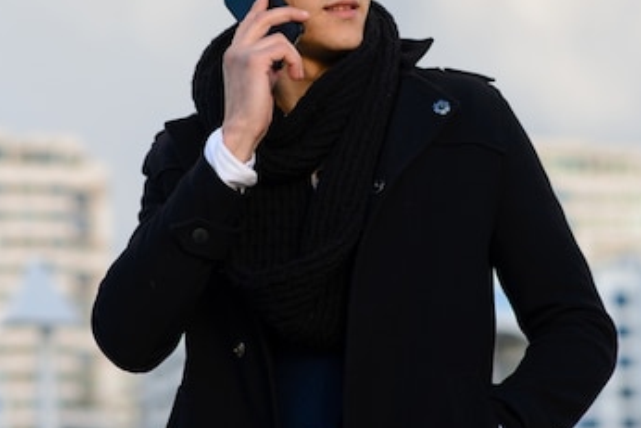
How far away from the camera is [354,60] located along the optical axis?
3.41 m

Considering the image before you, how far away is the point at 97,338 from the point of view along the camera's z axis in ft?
11.4

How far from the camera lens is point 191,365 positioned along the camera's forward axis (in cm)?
338

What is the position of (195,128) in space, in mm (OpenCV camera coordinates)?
(-189, -129, 3622)

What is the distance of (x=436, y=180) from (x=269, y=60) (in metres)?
0.29

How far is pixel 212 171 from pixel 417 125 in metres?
0.31

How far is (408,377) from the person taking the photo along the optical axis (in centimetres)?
323

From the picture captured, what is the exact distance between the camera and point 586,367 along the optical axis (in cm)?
343

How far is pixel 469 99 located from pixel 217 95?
38 cm

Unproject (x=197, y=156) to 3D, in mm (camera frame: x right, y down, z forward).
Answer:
(-185, -86, 3597)

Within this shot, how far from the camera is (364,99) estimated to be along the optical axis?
3.41 metres

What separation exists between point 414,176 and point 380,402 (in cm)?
35

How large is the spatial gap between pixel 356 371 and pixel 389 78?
46cm

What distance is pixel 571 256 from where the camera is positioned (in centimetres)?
348

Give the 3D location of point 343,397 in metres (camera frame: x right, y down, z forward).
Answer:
(0.03, 0.25, 3.26)

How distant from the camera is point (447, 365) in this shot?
3.26 meters

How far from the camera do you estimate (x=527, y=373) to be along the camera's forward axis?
3.38 meters

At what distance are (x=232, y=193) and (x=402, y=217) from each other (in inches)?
9.5
